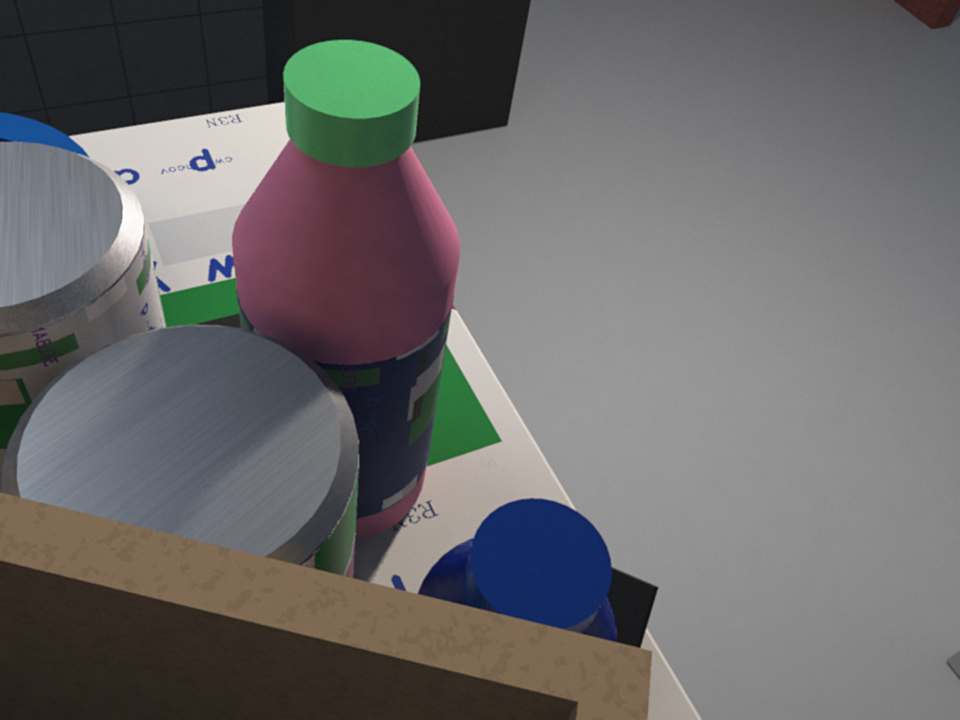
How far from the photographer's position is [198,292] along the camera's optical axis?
1.190 ft

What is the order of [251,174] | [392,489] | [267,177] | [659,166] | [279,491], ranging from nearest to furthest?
[279,491] < [267,177] < [392,489] < [251,174] < [659,166]

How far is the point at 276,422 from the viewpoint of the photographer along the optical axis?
19.6cm

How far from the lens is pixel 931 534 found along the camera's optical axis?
47.21 inches

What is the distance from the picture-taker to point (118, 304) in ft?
0.69

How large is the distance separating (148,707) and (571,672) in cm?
7.4

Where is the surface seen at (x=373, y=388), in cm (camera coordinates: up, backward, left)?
(-0.8, -23.8, 2.9)

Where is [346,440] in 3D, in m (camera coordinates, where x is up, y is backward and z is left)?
(-0.018, -0.197, 0.030)

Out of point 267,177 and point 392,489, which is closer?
point 267,177

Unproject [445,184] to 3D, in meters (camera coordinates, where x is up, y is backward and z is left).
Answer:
(0.302, -1.528, 0.059)

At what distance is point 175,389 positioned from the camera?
198mm

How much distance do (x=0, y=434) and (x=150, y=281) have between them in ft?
0.17

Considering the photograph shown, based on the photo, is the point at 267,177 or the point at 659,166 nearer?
the point at 267,177

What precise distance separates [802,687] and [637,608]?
0.89m

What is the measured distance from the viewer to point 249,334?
0.693ft

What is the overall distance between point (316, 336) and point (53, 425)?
0.06 metres

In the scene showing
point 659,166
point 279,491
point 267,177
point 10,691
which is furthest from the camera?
point 659,166

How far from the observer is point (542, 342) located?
52.21 inches

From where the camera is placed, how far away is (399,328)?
8.80 inches

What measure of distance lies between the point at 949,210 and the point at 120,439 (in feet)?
5.89

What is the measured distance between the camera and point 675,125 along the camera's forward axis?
1.73 metres

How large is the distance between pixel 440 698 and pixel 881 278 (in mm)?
1582
